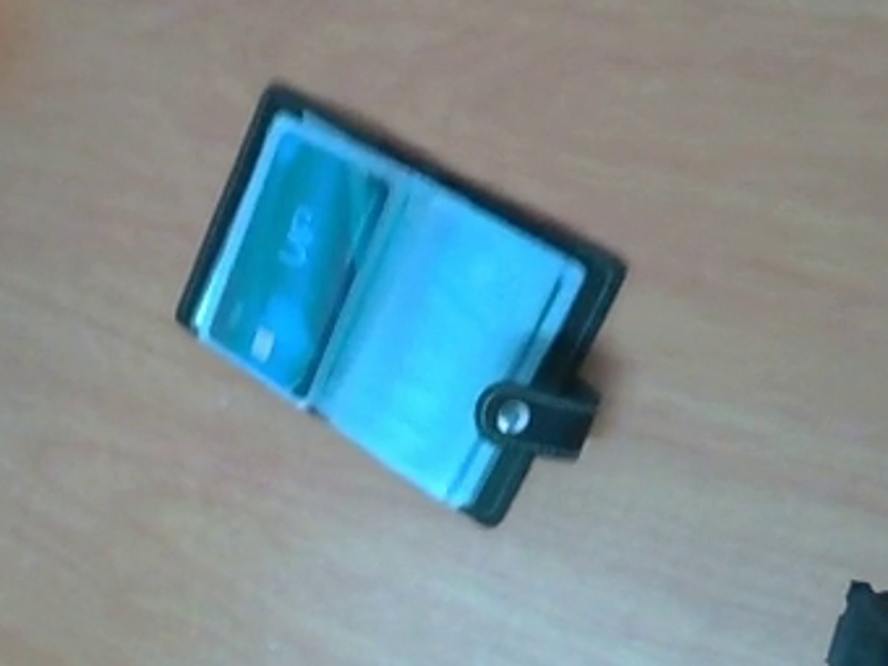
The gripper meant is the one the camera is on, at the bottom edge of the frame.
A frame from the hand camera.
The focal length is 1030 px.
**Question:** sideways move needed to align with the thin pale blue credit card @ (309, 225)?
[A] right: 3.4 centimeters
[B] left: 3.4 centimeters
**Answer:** B

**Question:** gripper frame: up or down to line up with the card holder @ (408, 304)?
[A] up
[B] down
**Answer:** B

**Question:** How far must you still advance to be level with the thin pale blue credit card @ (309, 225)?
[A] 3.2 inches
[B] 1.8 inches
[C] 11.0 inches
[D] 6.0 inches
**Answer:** C

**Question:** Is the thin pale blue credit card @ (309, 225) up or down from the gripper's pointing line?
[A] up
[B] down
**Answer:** B

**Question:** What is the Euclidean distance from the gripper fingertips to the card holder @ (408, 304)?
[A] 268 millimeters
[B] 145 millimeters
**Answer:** A

